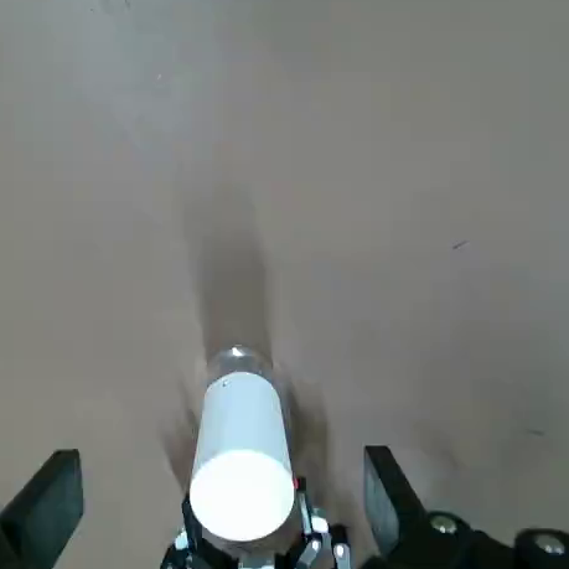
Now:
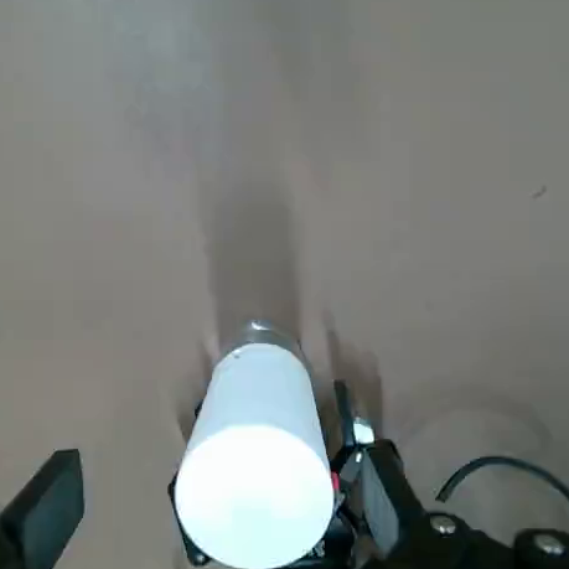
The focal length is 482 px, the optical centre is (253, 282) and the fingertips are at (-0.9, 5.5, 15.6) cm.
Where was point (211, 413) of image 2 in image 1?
[209, 436]
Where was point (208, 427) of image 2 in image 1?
[209, 449]
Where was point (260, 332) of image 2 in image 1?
[240, 357]
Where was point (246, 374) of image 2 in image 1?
[233, 404]
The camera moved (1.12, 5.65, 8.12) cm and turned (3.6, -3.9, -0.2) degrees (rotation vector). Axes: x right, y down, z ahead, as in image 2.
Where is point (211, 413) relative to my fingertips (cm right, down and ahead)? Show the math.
In image 1: (209, 436)
Lens distortion: small
Without the rotation = (209, 436) rotated by (-3.6, 3.9, 0.2) degrees = (241, 469)
Disparity in y = 469 − 413 = 56 px
Pixels from centre = 469 − 282 = 187 px
Depth = (focal length × move down − pixels from centre × move ahead) / disparity = (482 × 5.65 − 187 × 8.12) / 56 = (2723.3 − 1518.44) / 56 = 1204.86 / 56 = 21.5 cm
Right of the camera = (x − centre x) × depth / focal length = (211 − 253) × 21.5 / 482 = -1.9 cm
Down from the camera = (y − centre y) × depth / focal length = (413 − 282) × 21.5 / 482 = 5.8 cm
Offset = (right, down, depth) − fingertips = (-1.9, 5.8, 21.5) − (-0.9, 5.5, 15.6) = (-1.0, 0.3, 5.9) cm
Between the fingers? no
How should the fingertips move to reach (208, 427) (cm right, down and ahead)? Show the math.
In image 1: (209, 449)
Lens distortion: small
Without the rotation = (209, 449) rotated by (-3.6, 3.9, 0.2) degrees = (241, 483)
Disparity in y = 483 − 427 = 56 px
Pixels from centre = 483 − 282 = 201 px
Depth = (focal length × move down − pixels from centre × move ahead) / disparity = (482 × 5.65 − 201 × 8.12) / 56 = (2723.3 − 1632.12) / 56 = 1091.18 / 56 = 19.5 cm
Right of the camera = (x − centre x) × depth / focal length = (208 − 253) × 19.5 / 482 = -1.8 cm
Down from the camera = (y − centre y) × depth / focal length = (427 − 282) × 19.5 / 482 = 5.9 cm
Offset = (right, down, depth) − fingertips = (-1.8, 5.9, 19.5) − (-0.9, 5.5, 15.6) = (-0.9, 0.4, 3.9) cm
Between the fingers? no
